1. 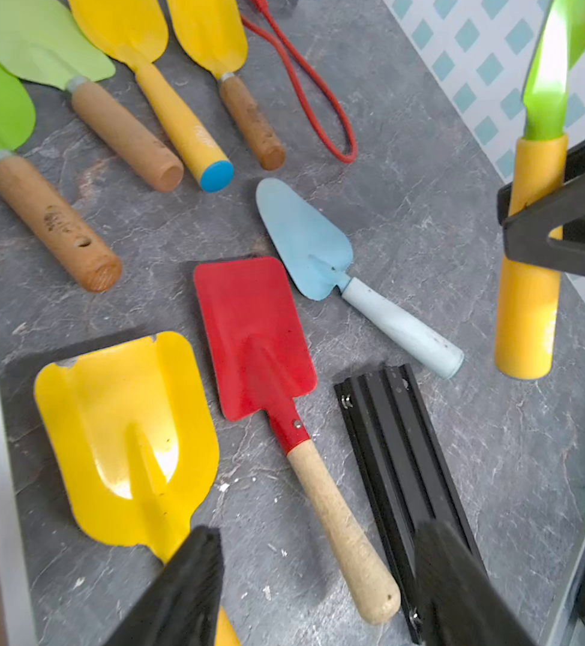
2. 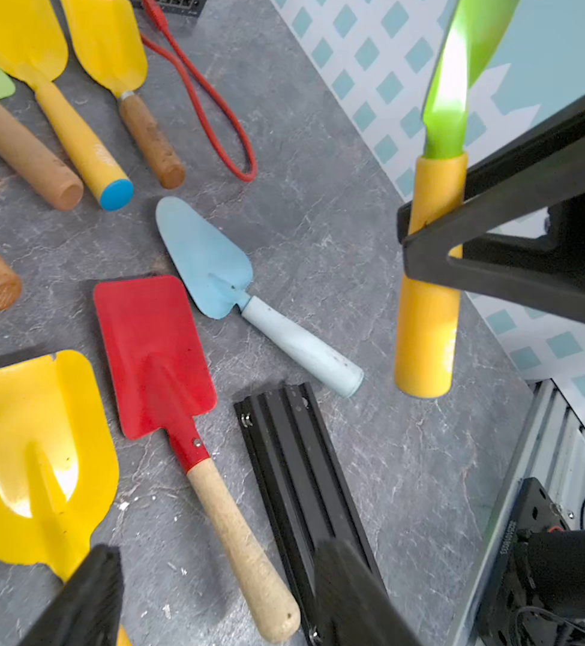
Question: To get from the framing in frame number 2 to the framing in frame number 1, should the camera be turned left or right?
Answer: left

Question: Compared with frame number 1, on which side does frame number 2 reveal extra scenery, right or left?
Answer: right

